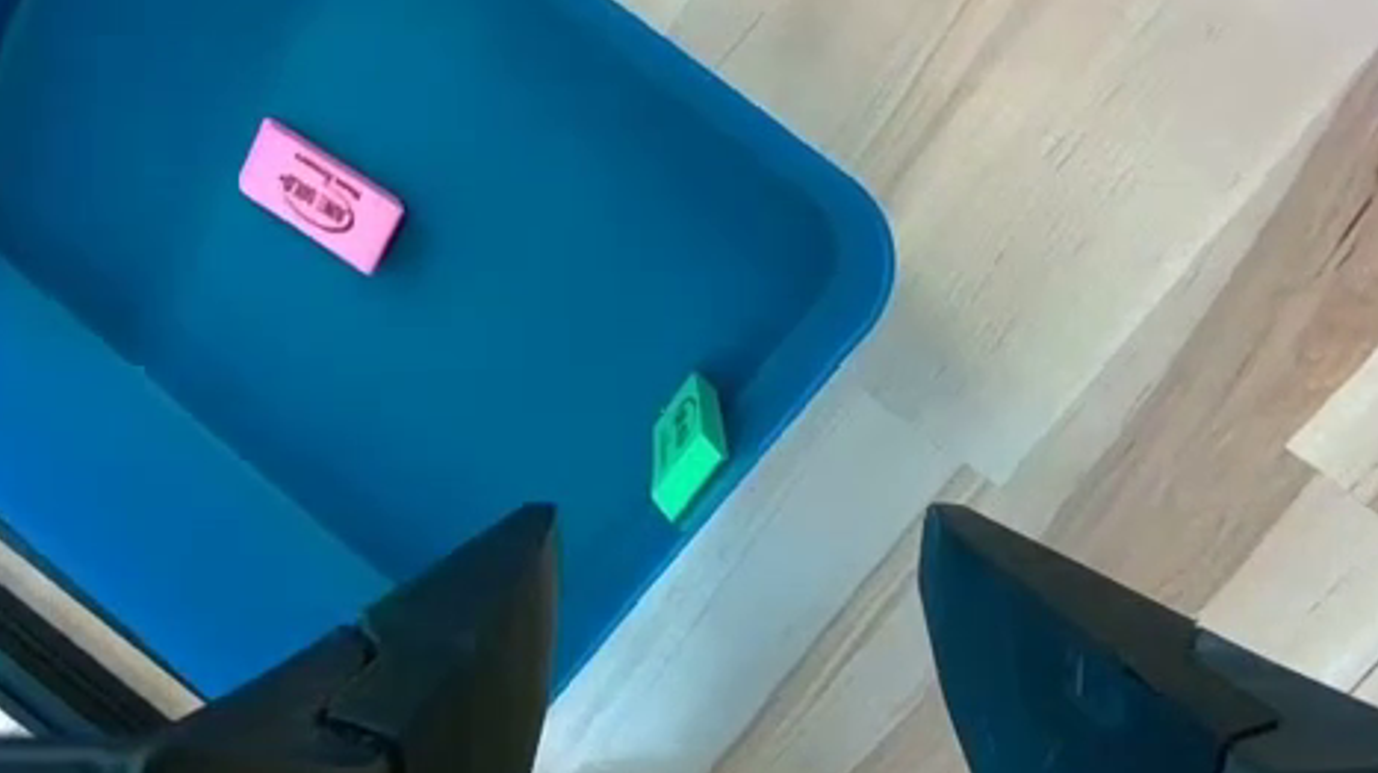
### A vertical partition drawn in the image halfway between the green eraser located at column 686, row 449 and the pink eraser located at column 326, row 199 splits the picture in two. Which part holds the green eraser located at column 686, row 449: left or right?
Right.

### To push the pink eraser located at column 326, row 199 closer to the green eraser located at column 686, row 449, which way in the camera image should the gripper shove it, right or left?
Right.

